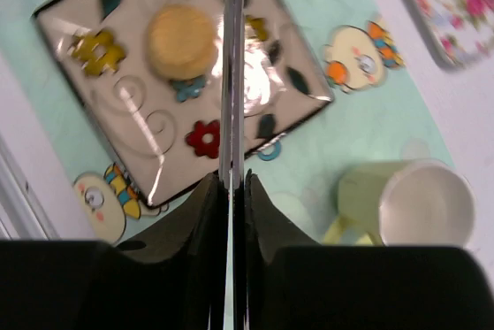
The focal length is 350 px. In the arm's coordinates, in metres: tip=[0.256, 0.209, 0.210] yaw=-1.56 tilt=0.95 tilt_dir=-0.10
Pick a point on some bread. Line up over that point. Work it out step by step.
Bread: pixel (181, 32)
Spot straight below the gripper: (211, 169)
Offset right in the image ≈ -0.029 m
Offset up in the image ≈ 0.119 m
Image right, in the arm's axes = (cos(yaw), sin(yaw)) = (cos(-1.56), sin(-1.56)) = (0.011, -1.000)
Image up, in the arm's axes = (-sin(yaw), cos(yaw)) = (1.000, 0.011)
Move = offset right · image right + offset up · image up = -0.029 · (0.011, -1.000) + 0.119 · (1.000, 0.011) = (0.119, 0.030) m
New position = tip + move = (0.256, 0.209) + (0.119, 0.030) = (0.375, 0.239) m
Length of the move = √(0.119² + 0.030²) = 0.123 m
Lined up before moving (within 0.02 m)? 0.123 ≥ 0.02, so no
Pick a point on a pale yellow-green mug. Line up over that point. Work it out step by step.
Pale yellow-green mug: pixel (411, 202)
Spot straight below the gripper: (211, 169)
Offset right in the image ≈ 0.145 m
Offset up in the image ≈ -0.022 m
Image right, in the arm's axes = (cos(yaw), sin(yaw)) = (cos(-1.56), sin(-1.56)) = (0.011, -1.000)
Image up, in the arm's axes = (-sin(yaw), cos(yaw)) = (1.000, 0.011)
Move = offset right · image right + offset up · image up = 0.145 · (0.011, -1.000) + (-0.022) · (1.000, 0.011) = (-0.020, -0.145) m
New position = tip + move = (0.256, 0.209) + (-0.020, -0.145) = (0.236, 0.064) m
Length of the move = √((-0.020)² + (-0.145)²) = 0.146 m
Lined up before moving (within 0.02 m)? 0.146 ≥ 0.02, so no
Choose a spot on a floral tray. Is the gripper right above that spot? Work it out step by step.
Floral tray: pixel (466, 23)
Spot straight below the gripper: (211, 169)
Offset right in the image ≈ 0.281 m
Offset up in the image ≈ 0.163 m
Image right, in the arm's axes = (cos(yaw), sin(yaw)) = (cos(-1.56), sin(-1.56)) = (0.011, -1.000)
Image up, in the arm's axes = (-sin(yaw), cos(yaw)) = (1.000, 0.011)
Move = offset right · image right + offset up · image up = 0.281 · (0.011, -1.000) + 0.163 · (1.000, 0.011) = (0.166, -0.279) m
New position = tip + move = (0.256, 0.209) + (0.166, -0.279) = (0.422, -0.070) m
Length of the move = √(0.166² + (-0.279)²) = 0.325 m
Lined up (within 0.02 m)? 0.325 ≥ 0.02, so no
